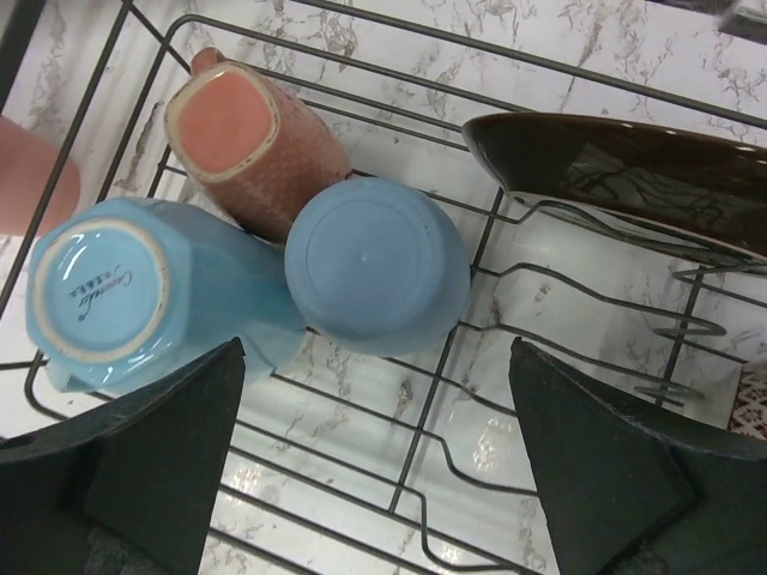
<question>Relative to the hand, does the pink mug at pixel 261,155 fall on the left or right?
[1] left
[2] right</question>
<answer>[1] left</answer>
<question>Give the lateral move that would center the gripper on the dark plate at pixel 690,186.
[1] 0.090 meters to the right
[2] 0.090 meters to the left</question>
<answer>[1] 0.090 meters to the right</answer>
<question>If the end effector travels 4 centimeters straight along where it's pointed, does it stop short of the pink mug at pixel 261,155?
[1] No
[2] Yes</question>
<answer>[2] Yes</answer>
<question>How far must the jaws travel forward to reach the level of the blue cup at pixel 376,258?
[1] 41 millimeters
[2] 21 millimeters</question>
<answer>[2] 21 millimeters</answer>
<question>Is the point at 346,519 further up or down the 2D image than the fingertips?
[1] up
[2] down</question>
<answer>[2] down</answer>
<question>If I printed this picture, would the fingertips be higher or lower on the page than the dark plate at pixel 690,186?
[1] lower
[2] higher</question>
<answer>[1] lower</answer>
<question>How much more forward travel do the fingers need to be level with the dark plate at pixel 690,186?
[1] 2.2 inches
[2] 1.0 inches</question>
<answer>[2] 1.0 inches</answer>
